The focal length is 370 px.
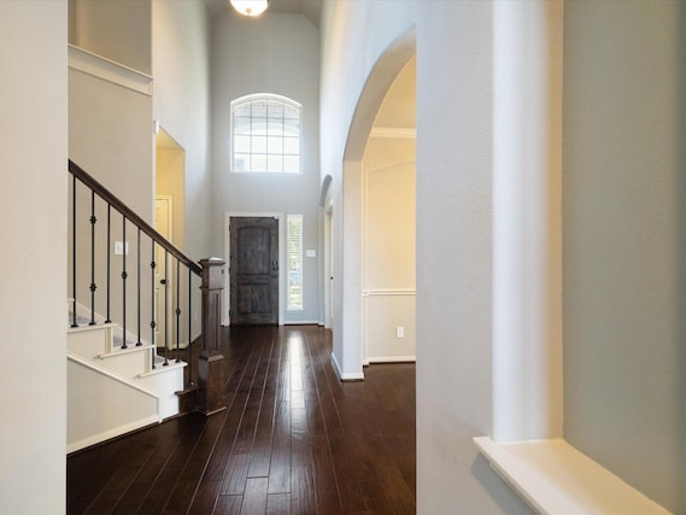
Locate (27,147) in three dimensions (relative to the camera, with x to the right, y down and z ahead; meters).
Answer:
(-0.85, -0.29, 1.00)

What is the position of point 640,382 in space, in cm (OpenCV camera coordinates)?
(49, 21, 61)

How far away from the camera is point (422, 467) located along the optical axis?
48.2 inches

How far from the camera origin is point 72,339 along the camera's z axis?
2.32 meters

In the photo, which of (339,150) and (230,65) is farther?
(230,65)

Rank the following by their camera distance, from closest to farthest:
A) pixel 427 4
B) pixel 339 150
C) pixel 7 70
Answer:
pixel 7 70 < pixel 427 4 < pixel 339 150

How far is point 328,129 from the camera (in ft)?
17.2

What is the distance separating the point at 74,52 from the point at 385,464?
4036mm

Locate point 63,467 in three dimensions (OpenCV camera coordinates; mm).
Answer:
(-849, 637, 1130)

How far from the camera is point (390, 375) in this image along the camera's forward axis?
12.5 feet

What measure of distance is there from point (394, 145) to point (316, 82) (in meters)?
3.73

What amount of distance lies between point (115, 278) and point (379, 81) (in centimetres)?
292

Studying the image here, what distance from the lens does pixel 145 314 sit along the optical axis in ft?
12.8

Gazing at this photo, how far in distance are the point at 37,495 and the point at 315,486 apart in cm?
124

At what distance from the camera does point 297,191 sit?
7024 millimetres

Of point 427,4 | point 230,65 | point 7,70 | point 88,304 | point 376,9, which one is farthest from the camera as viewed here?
point 230,65

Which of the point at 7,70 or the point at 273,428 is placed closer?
the point at 7,70

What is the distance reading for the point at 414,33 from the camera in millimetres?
1700

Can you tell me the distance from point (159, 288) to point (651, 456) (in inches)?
207

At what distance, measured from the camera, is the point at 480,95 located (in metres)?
0.84

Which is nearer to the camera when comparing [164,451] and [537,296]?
[537,296]

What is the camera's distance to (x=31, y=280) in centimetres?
101

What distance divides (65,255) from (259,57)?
22.8ft
